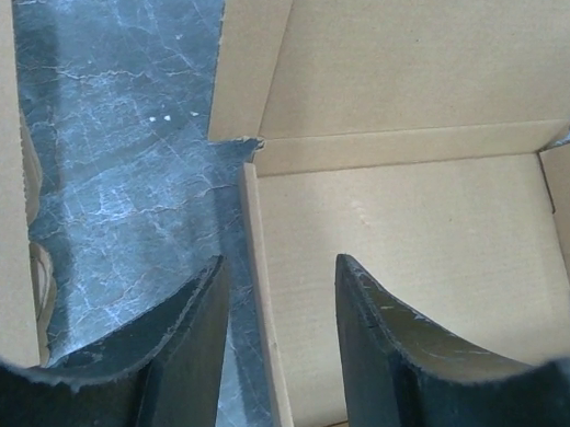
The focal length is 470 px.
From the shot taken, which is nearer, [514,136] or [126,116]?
[126,116]

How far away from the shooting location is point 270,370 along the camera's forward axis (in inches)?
7.85

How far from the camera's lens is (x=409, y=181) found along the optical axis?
0.875ft

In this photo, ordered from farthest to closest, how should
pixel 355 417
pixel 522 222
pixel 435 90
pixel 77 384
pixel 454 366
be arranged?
pixel 522 222 → pixel 435 90 → pixel 355 417 → pixel 454 366 → pixel 77 384

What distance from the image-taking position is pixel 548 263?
11.23 inches

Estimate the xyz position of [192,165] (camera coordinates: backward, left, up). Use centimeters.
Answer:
(-23.5, 4.6, 2.4)

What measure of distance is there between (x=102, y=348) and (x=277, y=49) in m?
0.120

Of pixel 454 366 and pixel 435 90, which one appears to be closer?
pixel 454 366

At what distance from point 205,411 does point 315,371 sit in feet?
0.454

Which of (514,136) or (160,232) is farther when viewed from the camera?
(514,136)

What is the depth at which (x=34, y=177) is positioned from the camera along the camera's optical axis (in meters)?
0.191

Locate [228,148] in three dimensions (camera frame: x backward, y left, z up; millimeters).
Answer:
(-242, 29, 33)

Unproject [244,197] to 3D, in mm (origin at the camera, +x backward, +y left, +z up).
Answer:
(-210, 18, 7)

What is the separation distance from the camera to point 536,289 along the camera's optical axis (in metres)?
0.279

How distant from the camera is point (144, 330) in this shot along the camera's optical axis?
9.0cm

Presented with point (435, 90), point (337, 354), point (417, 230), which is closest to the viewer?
point (435, 90)

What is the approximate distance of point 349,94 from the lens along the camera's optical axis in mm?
201

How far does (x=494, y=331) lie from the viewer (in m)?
0.267

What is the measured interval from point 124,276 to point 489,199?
20.9cm

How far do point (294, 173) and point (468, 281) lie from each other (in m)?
0.117

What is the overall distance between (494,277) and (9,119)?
25.4 centimetres

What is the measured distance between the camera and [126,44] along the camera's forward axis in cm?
23.5

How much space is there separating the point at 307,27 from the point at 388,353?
0.121m
